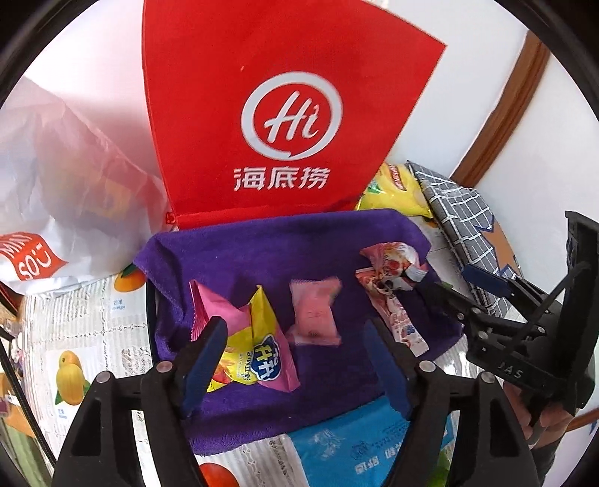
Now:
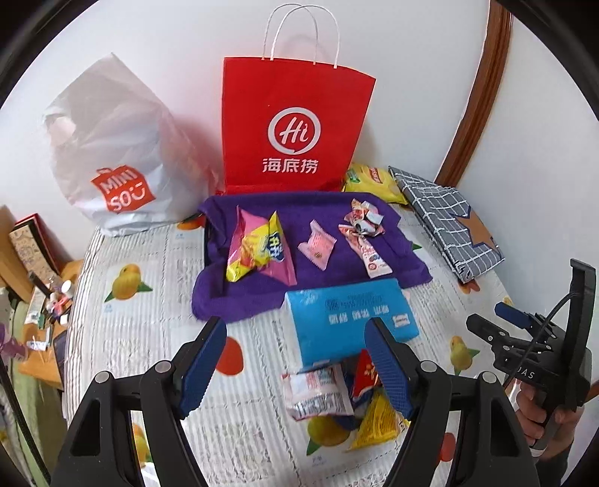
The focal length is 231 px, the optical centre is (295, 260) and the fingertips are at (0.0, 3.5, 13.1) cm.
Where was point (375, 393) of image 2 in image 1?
out of view
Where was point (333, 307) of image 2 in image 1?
[361, 451]
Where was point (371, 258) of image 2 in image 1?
[403, 331]
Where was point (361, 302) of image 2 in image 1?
[398, 433]
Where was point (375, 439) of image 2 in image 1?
out of view
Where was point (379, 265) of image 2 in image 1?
[413, 342]
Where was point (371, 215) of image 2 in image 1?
[413, 271]
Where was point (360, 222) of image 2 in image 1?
[394, 279]
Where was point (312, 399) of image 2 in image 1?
out of view
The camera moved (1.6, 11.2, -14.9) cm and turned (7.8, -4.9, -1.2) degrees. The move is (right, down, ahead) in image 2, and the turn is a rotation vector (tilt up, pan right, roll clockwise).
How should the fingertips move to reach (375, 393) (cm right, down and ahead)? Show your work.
Match in image 1: out of view, so can't triangulate
Estimated depth ≈ 23.1 cm
Right of the camera ≈ 9.6 cm
Down from the camera ≈ 15.9 cm
From the fingertips = (right, down, depth) - fingertips = (9.6, 15.9, 23.1) - (0.0, 3.5, 13.1) = (9.6, 12.4, 10.0) cm
Would closing now pinch that exact spot? no
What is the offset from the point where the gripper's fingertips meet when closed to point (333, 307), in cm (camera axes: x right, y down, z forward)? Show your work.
Match in image 1: (361, 451)
Lens distortion: too large to triangulate
Estimated depth ≈ 24.8 cm
Right of the camera ≈ 4.2 cm
Down from the camera ≈ 5.2 cm
From the fingertips = (right, down, depth) - fingertips = (4.2, 5.2, 24.8) - (0.0, 3.5, 13.1) = (4.2, 1.7, 11.7) cm
Would closing now pinch that exact spot? no
